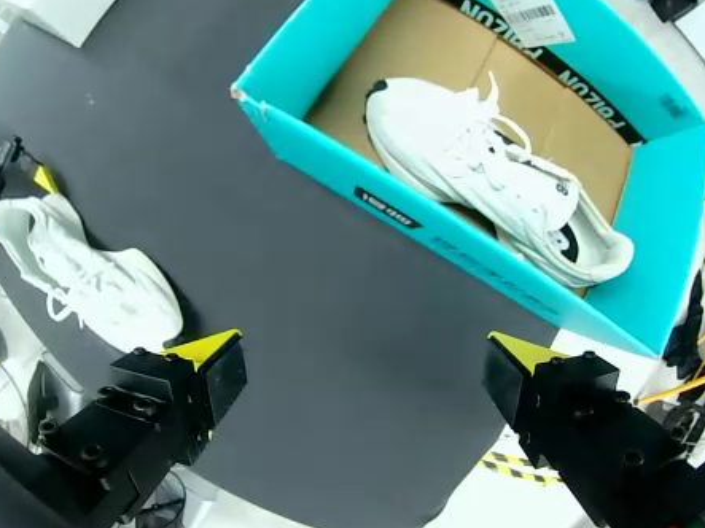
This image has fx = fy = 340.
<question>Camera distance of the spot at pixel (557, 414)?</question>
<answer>Approx. 7.0 centimetres</answer>
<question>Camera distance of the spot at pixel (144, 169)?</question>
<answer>Approx. 32.7 centimetres</answer>
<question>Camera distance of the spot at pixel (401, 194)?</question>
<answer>Approx. 19.4 centimetres</answer>
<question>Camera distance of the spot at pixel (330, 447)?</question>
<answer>Approx. 35.3 centimetres</answer>
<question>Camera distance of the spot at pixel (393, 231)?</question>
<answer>Approx. 34.1 centimetres</answer>
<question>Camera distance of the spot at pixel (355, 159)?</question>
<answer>Approx. 18.2 centimetres</answer>
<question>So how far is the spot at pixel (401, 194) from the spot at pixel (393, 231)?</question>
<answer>Approx. 14.8 centimetres</answer>
